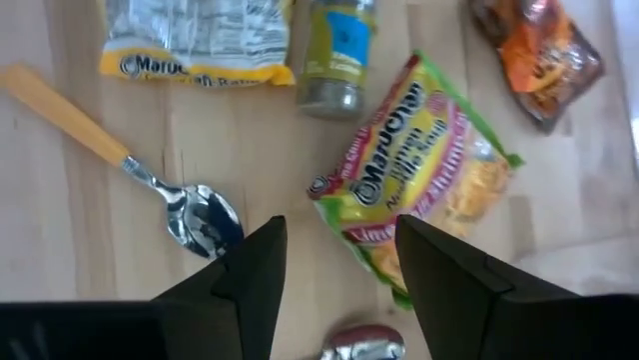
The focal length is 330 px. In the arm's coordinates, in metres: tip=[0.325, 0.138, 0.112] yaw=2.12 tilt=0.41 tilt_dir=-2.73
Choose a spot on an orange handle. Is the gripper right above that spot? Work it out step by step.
Orange handle: pixel (92, 136)
Where the gripper would land: (326, 216)
Error right in the image ≈ -0.152 m
Error up in the image ≈ 0.050 m
Image right, in the arm's axes = (cos(yaw), sin(yaw)) = (cos(2.12), sin(2.12)) = (-0.522, 0.853)
Image up, in the arm's axes = (-sin(yaw), cos(yaw)) = (-0.853, -0.522)
Move = error right × image right + error up × image up = -0.152 × (-0.522, 0.853) + 0.050 × (-0.853, -0.522) = (0.037, -0.156) m
Goal = tip + move = (0.325, 0.138) + (0.037, -0.156) = (0.362, -0.018) m
Length of the move = √(0.037² + (-0.156)²) = 0.160 m
Lined up (within 0.02 m)? 0.160 ≥ 0.02, so no
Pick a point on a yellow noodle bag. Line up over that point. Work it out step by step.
Yellow noodle bag: pixel (195, 35)
Where the gripper would land: (326, 216)
Error right in the image ≈ -0.080 m
Error up in the image ≈ 0.107 m
Image right, in the arm's axes = (cos(yaw), sin(yaw)) = (cos(2.12), sin(2.12)) = (-0.522, 0.853)
Image up, in the arm's axes = (-sin(yaw), cos(yaw)) = (-0.853, -0.522)
Move = error right × image right + error up × image up = -0.080 × (-0.522, 0.853) + 0.107 × (-0.853, -0.522) = (-0.050, -0.124) m
Goal = tip + move = (0.325, 0.138) + (-0.050, -0.124) = (0.275, 0.014) m
Length of the move = √((-0.050)² + (-0.124)²) = 0.134 m
Lined up before the move (within 0.02 m)? 0.134 ≥ 0.02, so no
